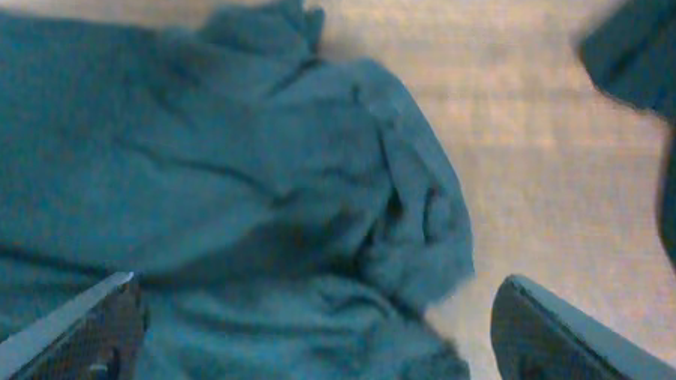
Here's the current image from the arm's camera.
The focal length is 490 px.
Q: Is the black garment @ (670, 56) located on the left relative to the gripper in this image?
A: Nope
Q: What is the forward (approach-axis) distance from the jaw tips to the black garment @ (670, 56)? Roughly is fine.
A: Something like 28 cm.
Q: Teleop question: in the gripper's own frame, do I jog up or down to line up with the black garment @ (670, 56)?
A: Shift down.
